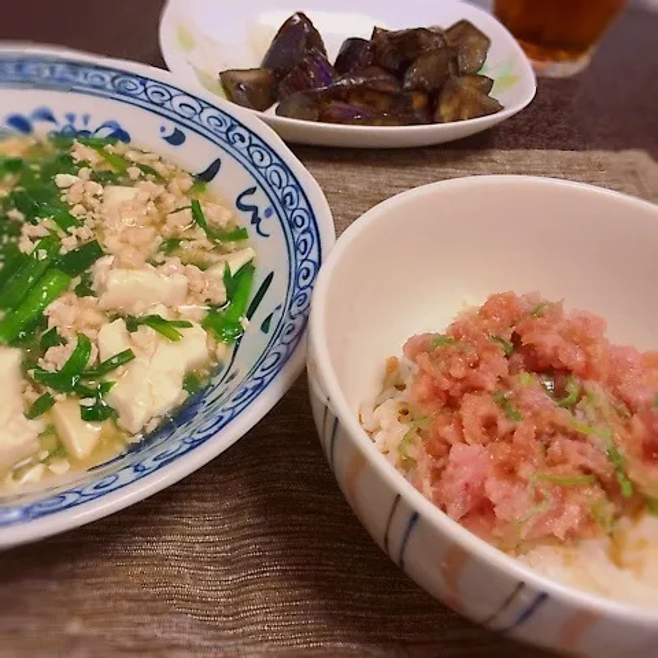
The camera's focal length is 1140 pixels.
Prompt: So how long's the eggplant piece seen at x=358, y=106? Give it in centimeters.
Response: 6.7 centimeters.

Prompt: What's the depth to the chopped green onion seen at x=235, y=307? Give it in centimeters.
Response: 39.6 centimeters.

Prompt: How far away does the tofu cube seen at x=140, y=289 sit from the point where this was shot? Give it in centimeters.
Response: 38.9 centimeters.

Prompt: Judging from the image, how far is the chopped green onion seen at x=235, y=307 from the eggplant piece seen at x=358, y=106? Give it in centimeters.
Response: 15.1 centimeters.

